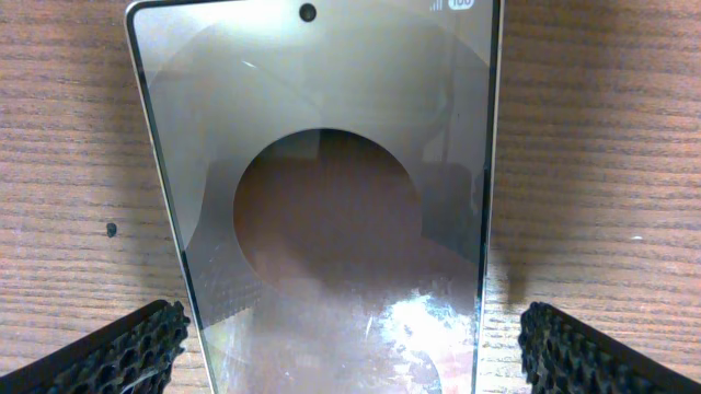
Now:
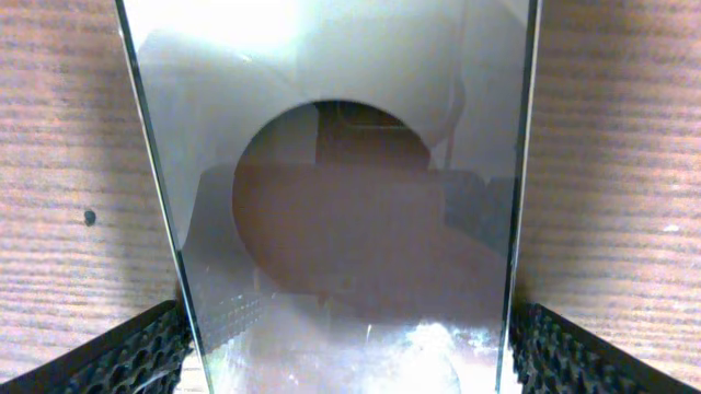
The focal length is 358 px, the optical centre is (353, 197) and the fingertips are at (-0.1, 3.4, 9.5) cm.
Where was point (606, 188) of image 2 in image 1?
[576, 202]
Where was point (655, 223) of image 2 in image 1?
[621, 233]
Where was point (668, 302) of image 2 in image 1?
[636, 304]
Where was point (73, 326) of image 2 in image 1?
[94, 328]
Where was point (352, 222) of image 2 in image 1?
[347, 233]
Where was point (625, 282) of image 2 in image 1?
[596, 286]
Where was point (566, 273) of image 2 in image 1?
[543, 277]
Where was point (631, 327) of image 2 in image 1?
[603, 327]
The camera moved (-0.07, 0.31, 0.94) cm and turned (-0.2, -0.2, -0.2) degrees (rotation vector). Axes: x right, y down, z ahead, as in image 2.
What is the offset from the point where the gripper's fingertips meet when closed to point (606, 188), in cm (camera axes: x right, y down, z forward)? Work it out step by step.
In image 1: (576, 202)
Lens distortion: small
With the camera's turn undone = (576, 202) rotated by (0.2, 0.2, 0.2) degrees = (578, 202)
Parallax in x = 578 - 606 = -28 px
Pixels from centre = 578 - 353 = 225 px
Depth = (focal length · move right - pixels from centre · move ahead) / parallax = (358 · (-0.07) - 225 · 0.94) / (-28) = (-25.06 - 211.5) / (-28) = -236.56 / (-28) = 8.4 cm
Right of the camera = (x - centre x) · depth / focal length = (606 - 353) · 8.4 / 358 = 5.9 cm
Down from the camera = (y - centre y) · depth / focal length = (188 - 197) · 8.4 / 358 = -0.2 cm
Offset = (right, down, depth) - fingertips = (5.9, -0.2, 8.4) - (-0.1, 3.4, 9.5) = (6.0, -3.6, -1.1) cm
Between the fingers? no
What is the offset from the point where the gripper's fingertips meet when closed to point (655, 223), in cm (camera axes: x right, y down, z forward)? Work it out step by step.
In image 1: (621, 233)
Lens distortion: small
With the camera's turn undone = (621, 233) rotated by (0.2, 0.2, 0.2) degrees = (623, 233)
Parallax in x = 623 - 655 = -32 px
Pixels from centre = 623 - 353 = 270 px
Depth = (focal length · move right - pixels from centre · move ahead) / parallax = (358 · (-0.07) - 270 · 0.94) / (-32) = (-25.06 - 253.8) / (-32) = -278.86 / (-32) = 8.7 cm
Right of the camera ≈ 7.5 cm
Down from the camera ≈ 0.7 cm
Offset = (right, down, depth) - fingertips = (7.5, 0.7, 8.7) - (-0.1, 3.4, 9.5) = (7.6, -2.7, -0.8) cm
Between the fingers? no
